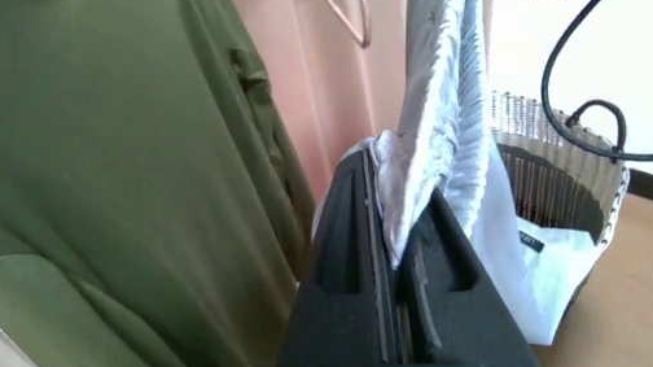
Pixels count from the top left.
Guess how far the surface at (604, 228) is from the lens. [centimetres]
About 92.5 centimeters.
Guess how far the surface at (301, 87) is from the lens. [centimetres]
About 78.6 centimeters.
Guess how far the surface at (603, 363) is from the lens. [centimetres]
About 90.6 centimeters.
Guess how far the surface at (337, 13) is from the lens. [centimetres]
About 75.6 centimeters.
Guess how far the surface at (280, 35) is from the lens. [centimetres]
About 71.9 centimeters.
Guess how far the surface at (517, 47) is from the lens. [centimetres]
About 120.0 centimeters.
